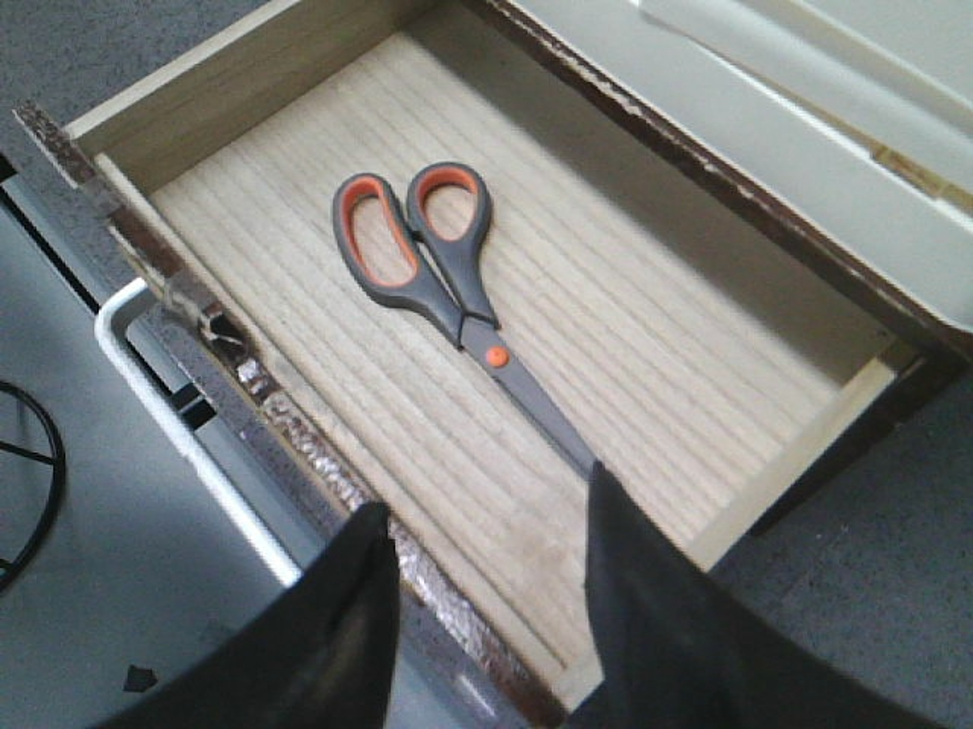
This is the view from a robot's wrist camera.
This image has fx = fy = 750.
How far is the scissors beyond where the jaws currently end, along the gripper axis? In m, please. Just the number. 0.222
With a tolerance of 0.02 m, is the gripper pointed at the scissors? No.
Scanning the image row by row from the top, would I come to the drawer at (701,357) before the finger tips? Yes.
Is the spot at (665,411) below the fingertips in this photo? No.
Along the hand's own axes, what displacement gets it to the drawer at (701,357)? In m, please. 0.091 to the right, then 0.048 down, then 0.206 forward
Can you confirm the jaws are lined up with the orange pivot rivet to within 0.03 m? No.
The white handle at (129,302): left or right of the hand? left
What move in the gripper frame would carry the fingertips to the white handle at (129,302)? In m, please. 0.150 to the left, then 0.021 down, then 0.199 forward
